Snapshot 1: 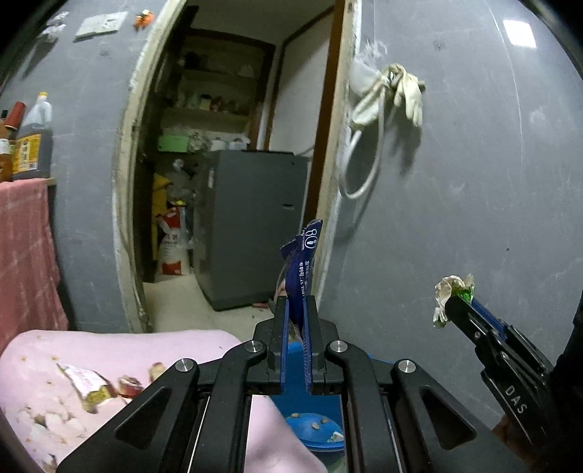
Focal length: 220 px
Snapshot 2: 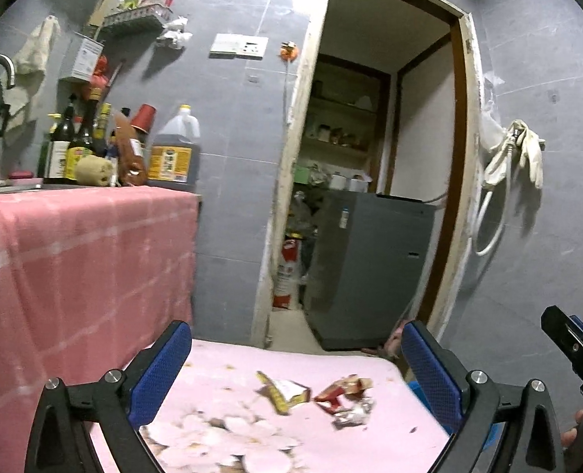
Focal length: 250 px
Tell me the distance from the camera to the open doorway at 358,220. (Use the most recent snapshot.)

Around 1122 mm.

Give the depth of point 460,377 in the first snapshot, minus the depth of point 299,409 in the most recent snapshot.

165 mm.

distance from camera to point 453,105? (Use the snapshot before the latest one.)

Around 453 mm.

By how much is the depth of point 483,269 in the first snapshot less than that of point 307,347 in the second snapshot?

828 mm.

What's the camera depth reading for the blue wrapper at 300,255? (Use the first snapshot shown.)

Around 119 mm.

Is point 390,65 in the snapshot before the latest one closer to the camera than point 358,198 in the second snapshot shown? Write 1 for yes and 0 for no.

1

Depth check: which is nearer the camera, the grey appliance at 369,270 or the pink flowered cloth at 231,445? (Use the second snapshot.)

The pink flowered cloth.

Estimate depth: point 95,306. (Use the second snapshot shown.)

Around 217 mm.

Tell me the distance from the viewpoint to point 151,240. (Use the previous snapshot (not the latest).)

Around 1314 mm.

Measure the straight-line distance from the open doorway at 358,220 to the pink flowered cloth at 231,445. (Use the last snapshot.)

Around 1041 mm.

